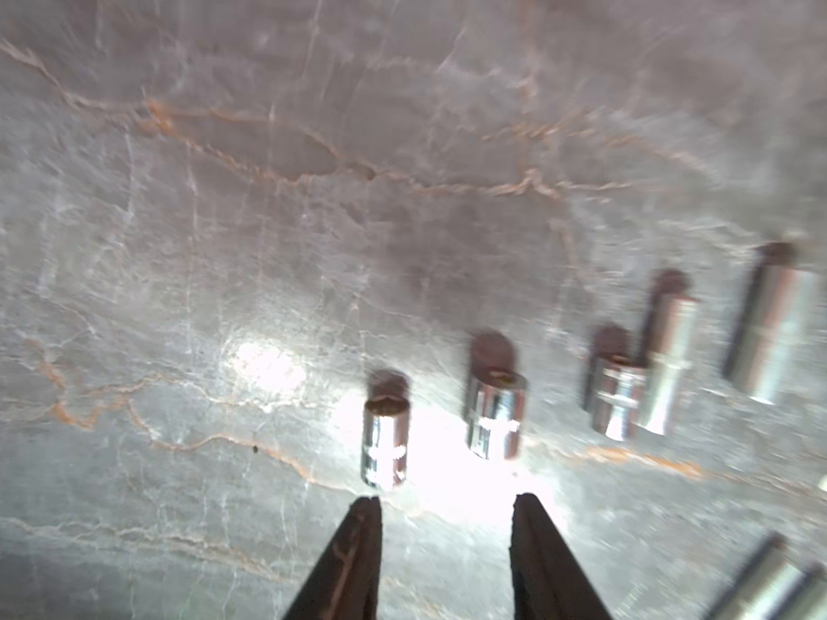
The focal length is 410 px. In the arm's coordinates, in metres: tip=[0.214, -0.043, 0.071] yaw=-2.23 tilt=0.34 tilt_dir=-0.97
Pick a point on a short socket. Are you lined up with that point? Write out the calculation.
Short socket: pixel (386, 411)
Spot straight below the gripper: (428, 402)
Gap right in the picture ≈ -0.015 m
Gap up in the picture ≈ 0.003 m
Picture right, in the arm's axes = (cos(yaw), sin(yaw)) = (cos(-2.23), sin(-2.23)) = (-0.612, -0.790)
Picture up, in the arm's axes = (-sin(yaw), cos(yaw)) = (0.790, -0.612)
Move = gap right * picture right + gap up * picture up = -0.015 * (-0.612, -0.790) + 0.003 * (0.790, -0.612) = (0.012, 0.010) m
New position = tip + move = (0.214, -0.043) + (0.012, 0.010) = (0.226, -0.033) m
Distance to move = sqrt(0.012^2 + 0.010^2) = 0.016 m
Lined up (within 0.02 m)? 0.016 < 0.02, so yes
